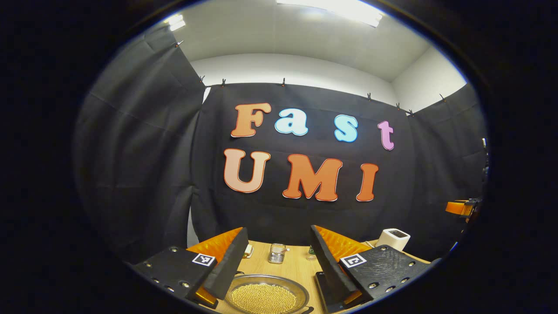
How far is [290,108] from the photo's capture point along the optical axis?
3.014ft

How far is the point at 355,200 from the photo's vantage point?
2.634ft

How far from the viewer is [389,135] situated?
2.615ft

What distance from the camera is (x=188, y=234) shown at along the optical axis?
0.729 m

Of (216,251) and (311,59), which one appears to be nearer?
(216,251)

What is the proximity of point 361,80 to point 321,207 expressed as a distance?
1.437 metres

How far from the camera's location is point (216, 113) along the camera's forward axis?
925 millimetres

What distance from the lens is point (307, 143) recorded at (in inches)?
34.97

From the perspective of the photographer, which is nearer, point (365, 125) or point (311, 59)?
point (365, 125)

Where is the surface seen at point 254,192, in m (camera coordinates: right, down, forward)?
(-0.157, 0.245, 0.893)

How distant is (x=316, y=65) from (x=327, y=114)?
2.650ft

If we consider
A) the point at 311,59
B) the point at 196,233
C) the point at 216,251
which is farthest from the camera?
the point at 311,59

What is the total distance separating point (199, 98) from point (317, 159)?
100.6 cm

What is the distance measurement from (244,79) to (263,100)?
592 millimetres

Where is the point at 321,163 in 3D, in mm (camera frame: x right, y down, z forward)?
(270, 23, 855)

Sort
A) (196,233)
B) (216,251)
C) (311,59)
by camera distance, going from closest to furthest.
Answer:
(216,251) → (196,233) → (311,59)

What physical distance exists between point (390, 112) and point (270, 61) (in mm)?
1368

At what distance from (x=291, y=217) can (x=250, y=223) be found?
0.292 meters

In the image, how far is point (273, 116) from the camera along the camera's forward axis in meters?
0.922

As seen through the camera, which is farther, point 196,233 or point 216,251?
point 196,233

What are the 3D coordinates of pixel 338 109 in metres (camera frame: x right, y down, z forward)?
(0.441, -0.421, 0.888)

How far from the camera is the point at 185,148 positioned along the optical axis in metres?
0.789

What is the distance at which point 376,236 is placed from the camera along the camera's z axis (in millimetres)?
742
